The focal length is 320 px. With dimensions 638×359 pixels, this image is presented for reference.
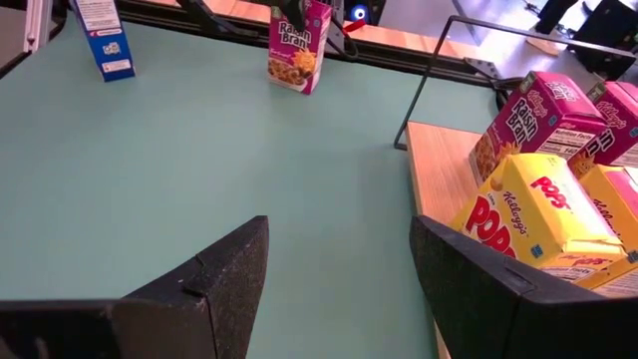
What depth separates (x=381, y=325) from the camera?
292 millimetres

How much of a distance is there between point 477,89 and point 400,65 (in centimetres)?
14.6

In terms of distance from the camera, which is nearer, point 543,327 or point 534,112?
point 543,327

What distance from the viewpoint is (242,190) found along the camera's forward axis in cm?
36.2

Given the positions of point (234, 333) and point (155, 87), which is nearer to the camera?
point (234, 333)

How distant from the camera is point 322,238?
340mm

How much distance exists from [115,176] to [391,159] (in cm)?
33.0

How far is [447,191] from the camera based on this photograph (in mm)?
351

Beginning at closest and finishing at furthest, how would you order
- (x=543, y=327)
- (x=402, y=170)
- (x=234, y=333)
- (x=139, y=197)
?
(x=543, y=327) → (x=234, y=333) → (x=139, y=197) → (x=402, y=170)

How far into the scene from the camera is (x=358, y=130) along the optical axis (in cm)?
46.3

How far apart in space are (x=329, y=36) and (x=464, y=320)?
0.56 meters

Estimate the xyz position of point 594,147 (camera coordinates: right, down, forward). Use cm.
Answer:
(26.8, -2.9, 31.0)

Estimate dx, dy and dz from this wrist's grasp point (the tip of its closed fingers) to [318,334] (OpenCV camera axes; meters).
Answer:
(-0.010, 0.117, 0.169)

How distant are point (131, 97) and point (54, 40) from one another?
0.19 meters

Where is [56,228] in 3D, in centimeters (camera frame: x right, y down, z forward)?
(-24.4, 4.8, 29.9)

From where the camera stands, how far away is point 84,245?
0.29 metres

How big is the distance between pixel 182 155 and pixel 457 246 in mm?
361

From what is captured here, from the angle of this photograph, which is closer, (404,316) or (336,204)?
(404,316)

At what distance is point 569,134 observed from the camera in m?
0.27

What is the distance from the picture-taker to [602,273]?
0.686 ft

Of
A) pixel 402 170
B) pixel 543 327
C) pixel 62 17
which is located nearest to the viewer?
pixel 543 327

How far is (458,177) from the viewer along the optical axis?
1.210 feet

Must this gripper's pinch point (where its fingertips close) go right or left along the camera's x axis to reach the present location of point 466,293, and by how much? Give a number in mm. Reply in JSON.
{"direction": "right", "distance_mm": 24}

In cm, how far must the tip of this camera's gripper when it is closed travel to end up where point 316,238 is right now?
23.4

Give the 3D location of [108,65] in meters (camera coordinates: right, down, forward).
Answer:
(-0.279, -0.150, 0.428)

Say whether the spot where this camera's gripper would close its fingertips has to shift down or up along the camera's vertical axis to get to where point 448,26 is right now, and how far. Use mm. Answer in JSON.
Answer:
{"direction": "up", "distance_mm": 174}

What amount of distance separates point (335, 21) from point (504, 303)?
57.3 cm
